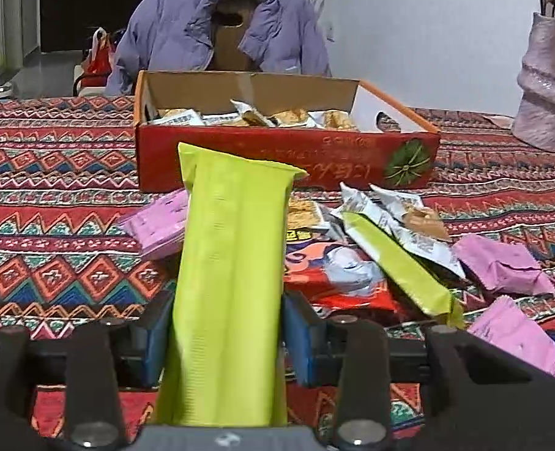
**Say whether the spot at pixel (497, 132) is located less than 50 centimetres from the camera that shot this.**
no

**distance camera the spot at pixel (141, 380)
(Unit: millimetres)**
Looks like 101 millimetres.

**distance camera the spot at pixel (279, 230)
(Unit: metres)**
It's about 0.160 metres away.

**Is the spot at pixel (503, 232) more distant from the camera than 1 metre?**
no

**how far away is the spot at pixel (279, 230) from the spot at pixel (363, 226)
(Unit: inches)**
Estimated: 8.2 inches.

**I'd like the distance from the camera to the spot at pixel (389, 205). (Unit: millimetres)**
Estimated at 441 millimetres.

